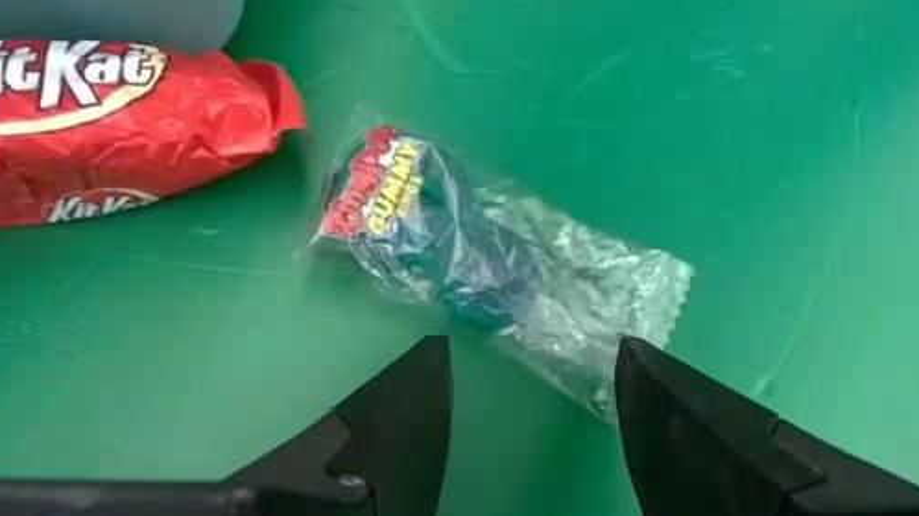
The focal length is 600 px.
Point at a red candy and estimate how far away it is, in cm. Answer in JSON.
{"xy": [30, 133], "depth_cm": 9.0}
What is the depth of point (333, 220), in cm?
10.7
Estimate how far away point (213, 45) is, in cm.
12.2
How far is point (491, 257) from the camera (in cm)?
11.5
